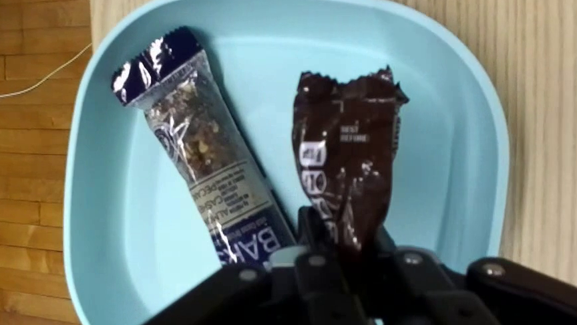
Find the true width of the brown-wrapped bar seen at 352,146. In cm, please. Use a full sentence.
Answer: Measured across, the brown-wrapped bar seen at 352,146 comes to 3 cm.
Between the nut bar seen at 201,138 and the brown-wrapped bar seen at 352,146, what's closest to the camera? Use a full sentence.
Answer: Looking at the nut bar seen at 201,138 and the brown-wrapped bar seen at 352,146, what sits nearer the lens is the brown-wrapped bar.
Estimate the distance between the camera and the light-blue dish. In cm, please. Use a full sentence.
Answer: From where the picture was taken, the light-blue dish is about 21 cm away.
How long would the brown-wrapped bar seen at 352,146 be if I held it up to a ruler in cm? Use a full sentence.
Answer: End to end, the brown-wrapped bar seen at 352,146 spans about 4 cm.
